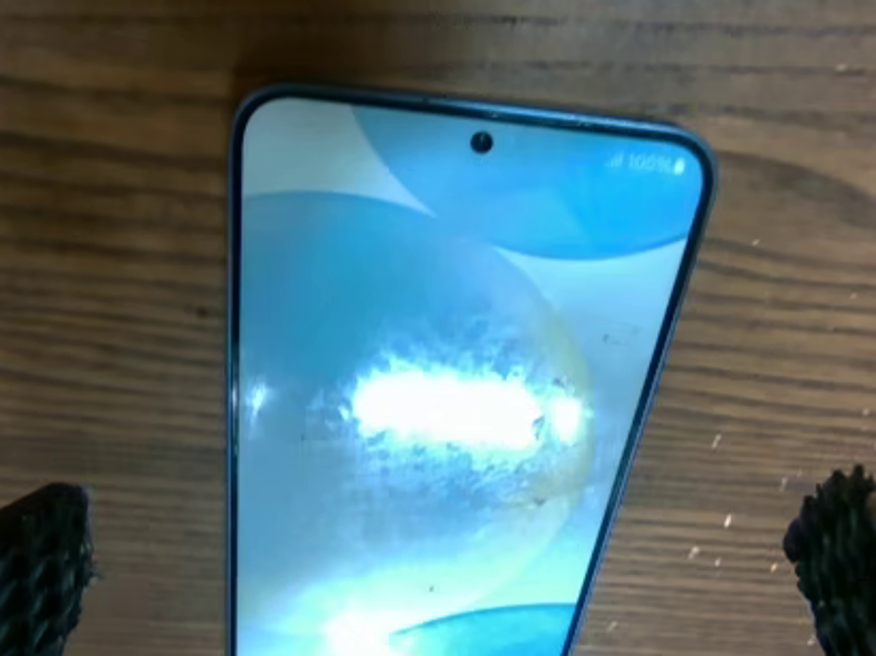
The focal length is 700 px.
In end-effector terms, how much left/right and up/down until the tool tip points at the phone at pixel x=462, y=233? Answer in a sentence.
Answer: Lining up the fingers on the phone means moving them 0.7 centimeters right and 2.9 centimeters up.
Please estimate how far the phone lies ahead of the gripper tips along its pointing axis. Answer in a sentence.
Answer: Counting only the direction the gripper points, the phone is ahead of the jaw tips by 3.4 centimeters.
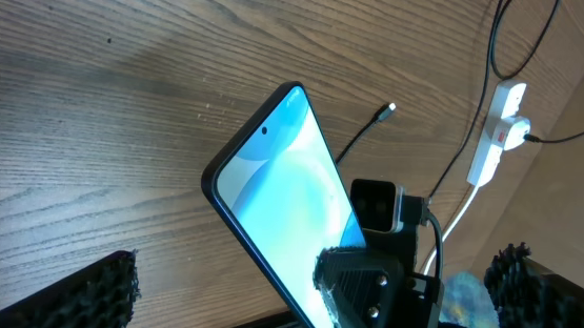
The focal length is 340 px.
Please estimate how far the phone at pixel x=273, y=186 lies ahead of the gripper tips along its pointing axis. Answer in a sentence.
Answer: Counting only the direction the gripper points, the phone at pixel x=273, y=186 is ahead of the jaw tips by 6.2 centimeters.
